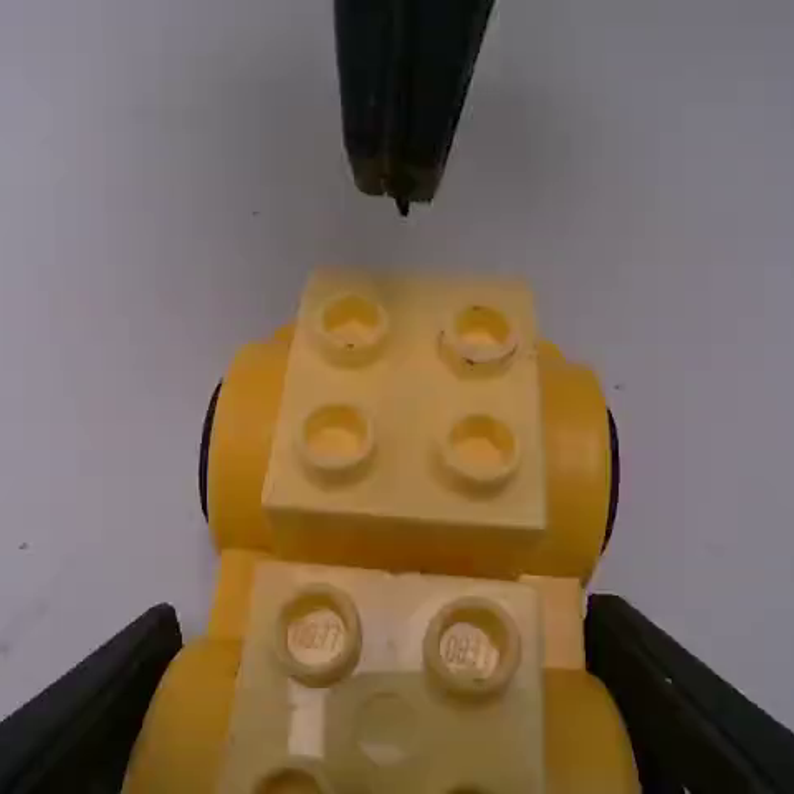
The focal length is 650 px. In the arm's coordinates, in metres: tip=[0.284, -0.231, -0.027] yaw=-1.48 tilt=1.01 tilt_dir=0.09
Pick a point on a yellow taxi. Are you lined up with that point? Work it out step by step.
Yellow taxi: at (409, 465)
Going straight down, the gripper lands at: (384, 637)
Gap right in the picture ≈ 0.003 m
Gap up in the picture ≈ 0.013 m
Picture right, in the arm's axes = (cos(yaw), sin(yaw)) = (cos(-1.48), sin(-1.48)) = (0.091, -0.996)
Picture up, in the arm's axes = (-sin(yaw), cos(yaw)) = (0.996, 0.091)
Move = gap right · picture right + gap up · picture up = 0.003 · (0.091, -0.996) + 0.013 · (0.996, 0.091) = (0.013, -0.002) m
Goal = tip + move = (0.284, -0.231) + (0.013, -0.002) = (0.297, -0.233) m
Length of the move = √(0.013² + (-0.002)²) = 0.013 m
Lined up (within 0.02 m)? 0.013 < 0.02, so yes
